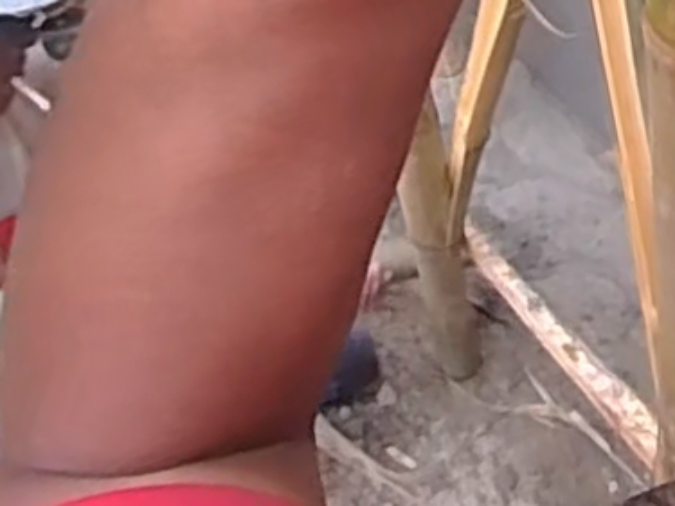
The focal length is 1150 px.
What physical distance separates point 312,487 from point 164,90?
132mm

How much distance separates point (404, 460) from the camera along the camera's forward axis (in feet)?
5.576

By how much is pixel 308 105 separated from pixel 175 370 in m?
0.076

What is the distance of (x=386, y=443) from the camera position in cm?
171.6

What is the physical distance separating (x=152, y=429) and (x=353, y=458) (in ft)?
4.640

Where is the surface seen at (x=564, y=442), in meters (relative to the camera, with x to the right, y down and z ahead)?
(0.329, 0.276, 1.637)

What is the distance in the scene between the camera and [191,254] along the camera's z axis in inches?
10.46

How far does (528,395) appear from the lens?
1.687 m

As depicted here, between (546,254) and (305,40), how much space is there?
1569 mm

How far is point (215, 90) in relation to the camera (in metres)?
0.243

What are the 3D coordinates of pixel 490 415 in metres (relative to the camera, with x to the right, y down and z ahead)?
(0.226, 0.240, 1.678)

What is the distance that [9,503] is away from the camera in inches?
12.31

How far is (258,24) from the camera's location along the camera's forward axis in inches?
9.13

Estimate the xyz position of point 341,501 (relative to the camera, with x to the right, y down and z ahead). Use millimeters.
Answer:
(7, 352, 1631)

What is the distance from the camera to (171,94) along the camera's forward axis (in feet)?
0.803

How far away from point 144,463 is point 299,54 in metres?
0.117

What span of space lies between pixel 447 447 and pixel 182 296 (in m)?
1.465

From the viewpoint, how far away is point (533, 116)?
1.864 metres
